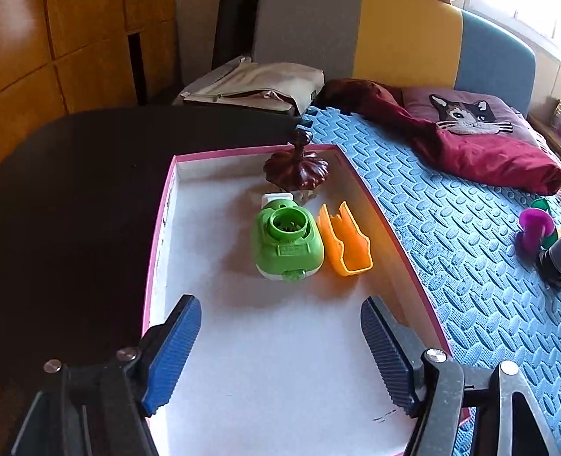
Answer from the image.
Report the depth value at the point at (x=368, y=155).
35.1 centimetres
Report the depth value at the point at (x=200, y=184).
28.7 centimetres
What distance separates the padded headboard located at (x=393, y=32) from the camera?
70.3 centimetres
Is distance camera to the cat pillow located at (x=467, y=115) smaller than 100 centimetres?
Yes
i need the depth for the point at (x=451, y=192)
31.1 centimetres
